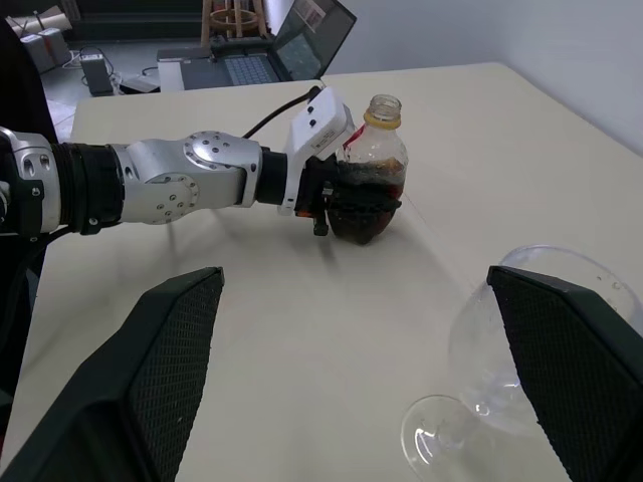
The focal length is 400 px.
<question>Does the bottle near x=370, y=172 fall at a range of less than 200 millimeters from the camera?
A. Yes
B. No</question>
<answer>B.</answer>
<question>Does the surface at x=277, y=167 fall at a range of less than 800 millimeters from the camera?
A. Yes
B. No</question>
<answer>A.</answer>
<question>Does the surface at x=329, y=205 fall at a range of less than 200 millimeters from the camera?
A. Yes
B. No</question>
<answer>B.</answer>
